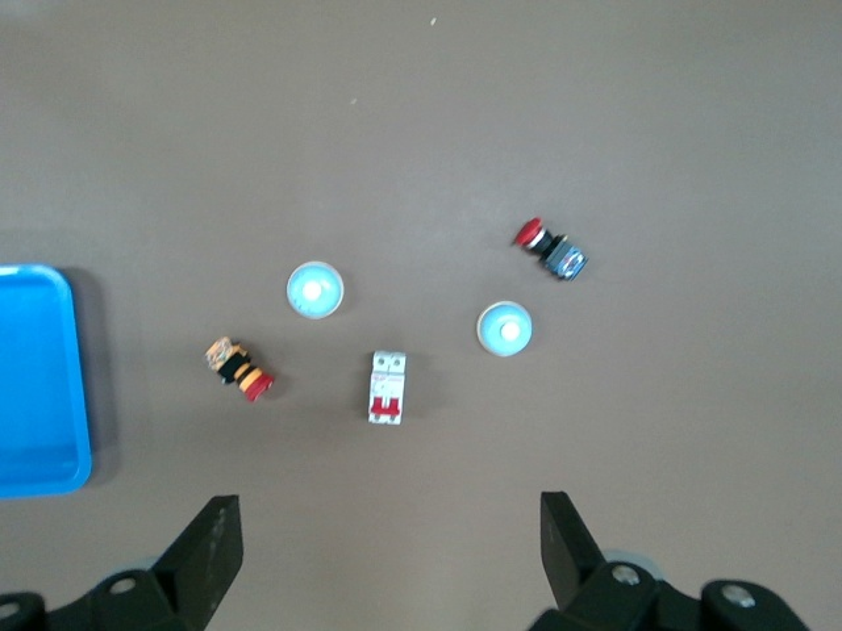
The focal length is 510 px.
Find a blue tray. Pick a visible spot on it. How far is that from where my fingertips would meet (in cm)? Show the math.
Where the fingertips would meet: pixel (390, 502), depth ≈ 16.4 cm
Blue tray: pixel (45, 443), depth ≈ 60.2 cm
Forward = object depth - fingertip depth = 60.2 - 16.4 = 43.8 cm
Right of the fingertips ≈ -44.2 cm
Down from the fingertips ≈ 9.1 cm
Distance = √(forward² + right² + down²) = √(43.8² + (-44.2)² + 9.1²) = 62.9 cm
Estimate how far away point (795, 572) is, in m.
0.652
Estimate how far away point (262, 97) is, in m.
0.576
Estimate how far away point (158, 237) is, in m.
0.586
